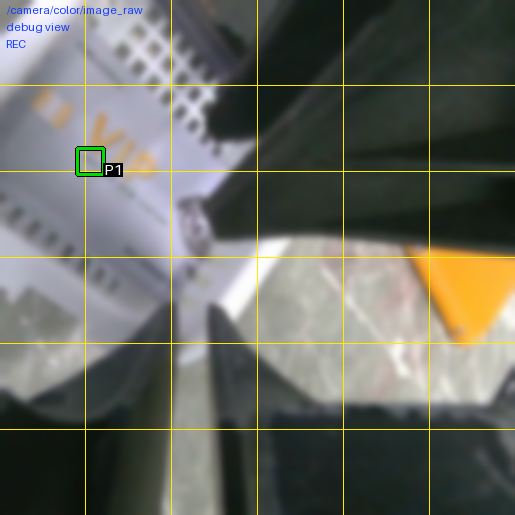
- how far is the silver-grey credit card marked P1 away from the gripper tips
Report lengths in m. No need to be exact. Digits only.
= 0.06
